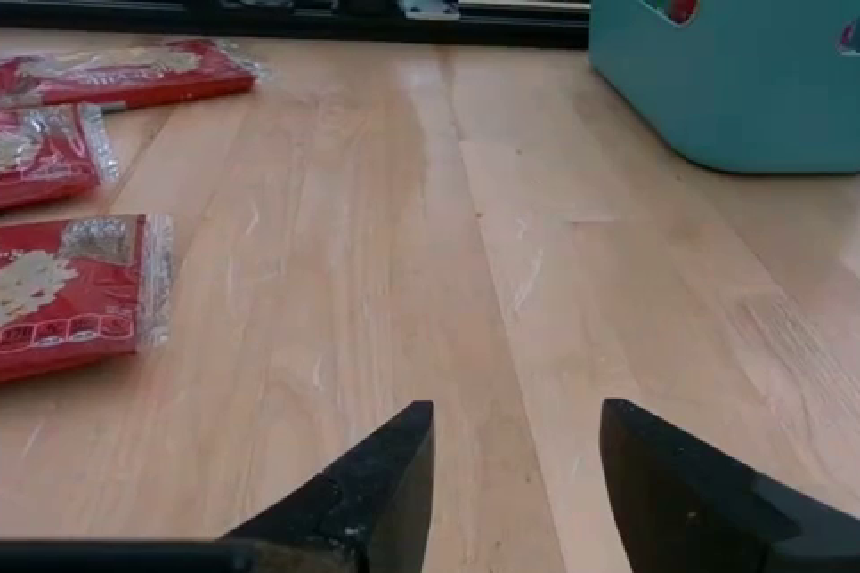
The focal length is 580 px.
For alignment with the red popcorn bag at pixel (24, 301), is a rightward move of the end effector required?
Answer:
no
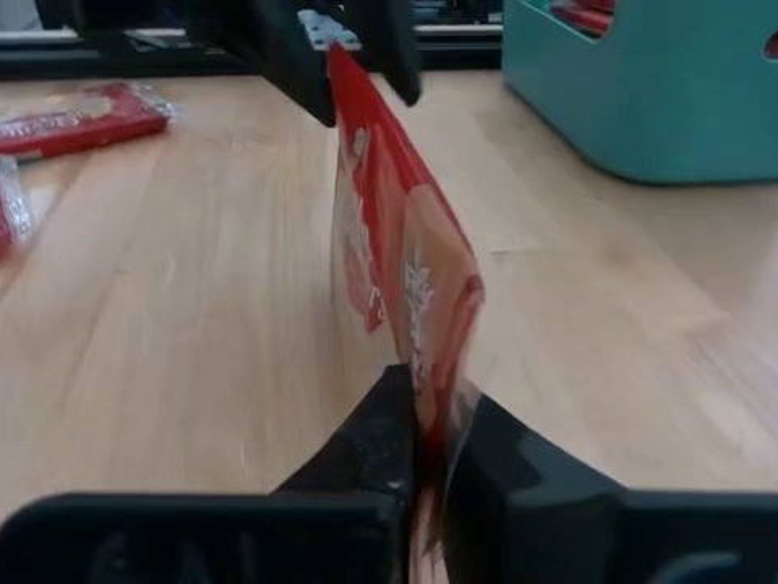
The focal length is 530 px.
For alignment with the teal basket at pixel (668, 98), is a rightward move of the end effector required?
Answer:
yes
